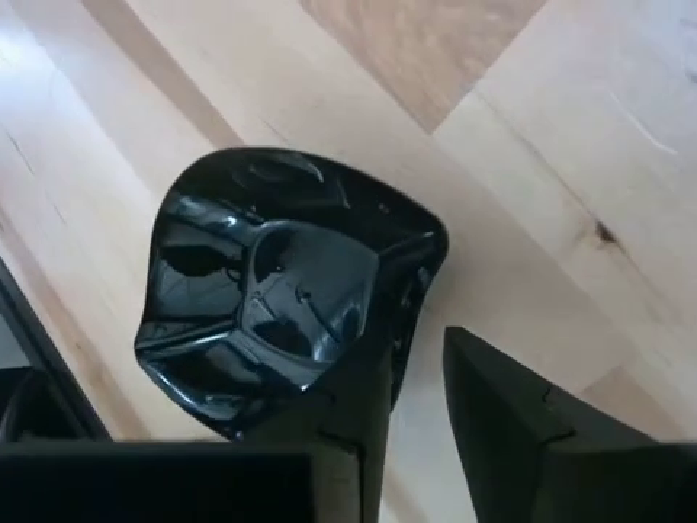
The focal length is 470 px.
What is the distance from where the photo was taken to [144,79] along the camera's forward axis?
0.600 feet

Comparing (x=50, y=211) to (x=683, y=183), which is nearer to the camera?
(x=683, y=183)

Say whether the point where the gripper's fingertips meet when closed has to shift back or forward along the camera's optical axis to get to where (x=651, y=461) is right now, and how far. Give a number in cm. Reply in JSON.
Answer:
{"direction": "back", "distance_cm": 7.0}

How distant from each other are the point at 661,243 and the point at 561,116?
3.7cm

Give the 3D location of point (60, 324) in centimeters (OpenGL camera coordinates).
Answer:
(-14.3, -3.1, -24.0)

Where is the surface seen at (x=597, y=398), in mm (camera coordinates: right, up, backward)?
(62, -34, -114)

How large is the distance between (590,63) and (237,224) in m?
0.093

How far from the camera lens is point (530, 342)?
121mm

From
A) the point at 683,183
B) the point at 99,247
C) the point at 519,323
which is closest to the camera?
the point at 683,183

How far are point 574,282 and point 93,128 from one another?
19.7 cm

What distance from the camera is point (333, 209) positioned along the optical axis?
0.114 m

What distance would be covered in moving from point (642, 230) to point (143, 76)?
0.178 m

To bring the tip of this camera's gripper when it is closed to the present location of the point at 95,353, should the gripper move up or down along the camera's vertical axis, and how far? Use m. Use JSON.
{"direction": "down", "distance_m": 0.025}

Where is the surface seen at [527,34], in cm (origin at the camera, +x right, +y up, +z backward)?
(4.3, 5.5, -11.1)

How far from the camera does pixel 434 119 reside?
0.126 m

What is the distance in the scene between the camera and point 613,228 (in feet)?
0.350

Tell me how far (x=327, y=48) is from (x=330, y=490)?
12.9 centimetres

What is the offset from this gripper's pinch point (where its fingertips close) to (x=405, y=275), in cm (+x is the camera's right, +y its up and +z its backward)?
(-0.2, 1.6, -0.2)

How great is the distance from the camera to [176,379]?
131 millimetres

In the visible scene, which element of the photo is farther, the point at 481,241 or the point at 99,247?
the point at 99,247

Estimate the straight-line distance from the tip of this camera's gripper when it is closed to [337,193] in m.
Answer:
0.040

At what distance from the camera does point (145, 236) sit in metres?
0.196

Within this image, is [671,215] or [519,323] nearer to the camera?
[671,215]

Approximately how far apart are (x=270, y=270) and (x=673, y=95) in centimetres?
10.0

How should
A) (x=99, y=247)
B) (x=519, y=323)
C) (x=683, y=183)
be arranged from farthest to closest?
(x=99, y=247) → (x=519, y=323) → (x=683, y=183)

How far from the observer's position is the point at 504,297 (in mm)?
123

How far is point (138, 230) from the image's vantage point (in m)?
0.198
